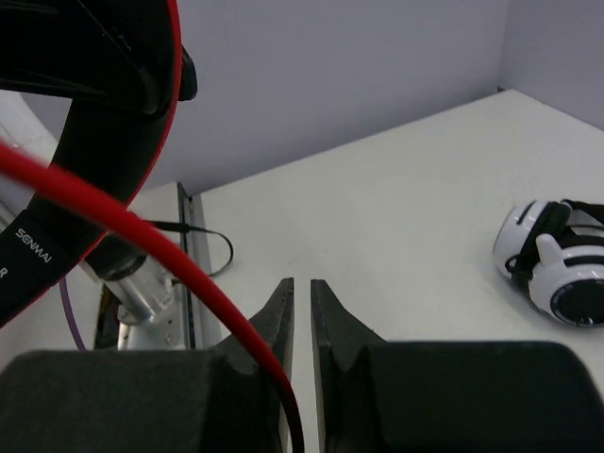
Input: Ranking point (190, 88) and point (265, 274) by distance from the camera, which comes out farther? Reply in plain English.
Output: Seen from the camera, of point (190, 88) and point (265, 274) the further one is point (265, 274).
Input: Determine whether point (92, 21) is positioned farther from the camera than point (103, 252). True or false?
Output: false
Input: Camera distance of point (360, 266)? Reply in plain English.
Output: As far as I can tell, point (360, 266) is 51.2 cm from the camera.
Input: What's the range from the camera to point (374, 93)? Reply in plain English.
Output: Point (374, 93) sits 75.6 cm from the camera.
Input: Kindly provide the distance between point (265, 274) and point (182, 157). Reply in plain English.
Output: The straight-line distance between point (265, 274) and point (182, 157) is 33.3 cm.
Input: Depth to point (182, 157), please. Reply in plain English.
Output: In camera coordinates, point (182, 157) has a depth of 72.3 cm.
